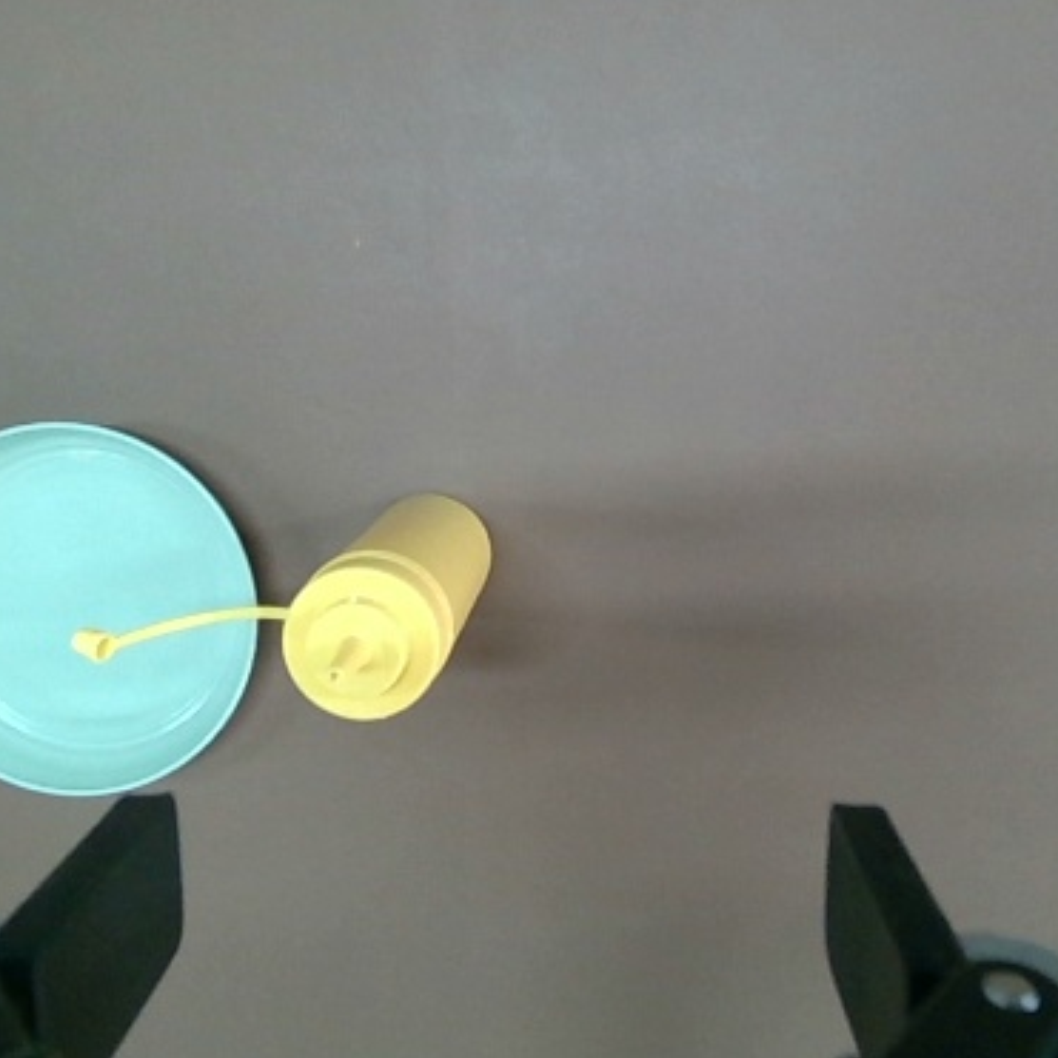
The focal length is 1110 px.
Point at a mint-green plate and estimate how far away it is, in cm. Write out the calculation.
Position in the image: (49, 531)
Edge pixels: (68, 423), (68, 794)
Apparent size = 794 − 423 = 371 px
Actual size ≈ 19.7 cm
Distance from the camera = focal length × actual size ÷ apparent size = 1110 × 19.7 ÷ 371 = 58.9 cm
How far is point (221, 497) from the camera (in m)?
0.58
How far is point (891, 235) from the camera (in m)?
0.56
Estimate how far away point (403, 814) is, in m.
0.60
